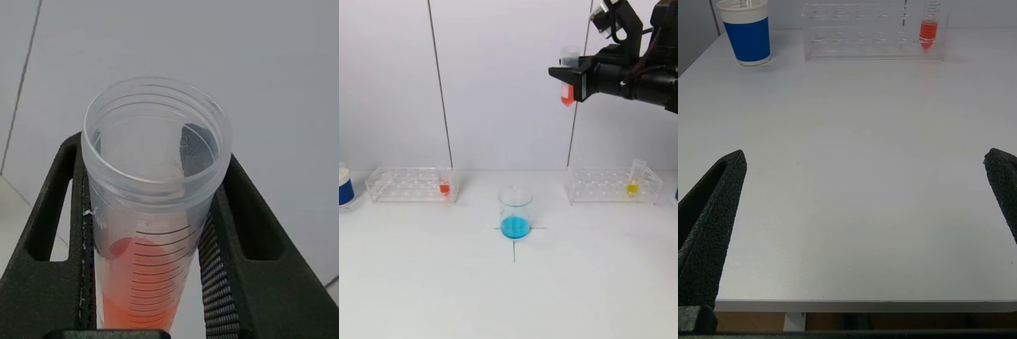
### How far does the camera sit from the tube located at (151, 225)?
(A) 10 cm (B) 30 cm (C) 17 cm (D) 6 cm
A

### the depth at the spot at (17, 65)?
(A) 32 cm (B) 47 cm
B

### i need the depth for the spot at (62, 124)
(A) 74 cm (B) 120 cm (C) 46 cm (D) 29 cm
C

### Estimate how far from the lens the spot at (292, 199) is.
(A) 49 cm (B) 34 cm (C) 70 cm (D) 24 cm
B

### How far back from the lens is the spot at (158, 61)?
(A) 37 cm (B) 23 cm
A

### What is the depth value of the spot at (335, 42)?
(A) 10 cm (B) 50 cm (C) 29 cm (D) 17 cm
C

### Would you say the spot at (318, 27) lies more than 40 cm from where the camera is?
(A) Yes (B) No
B

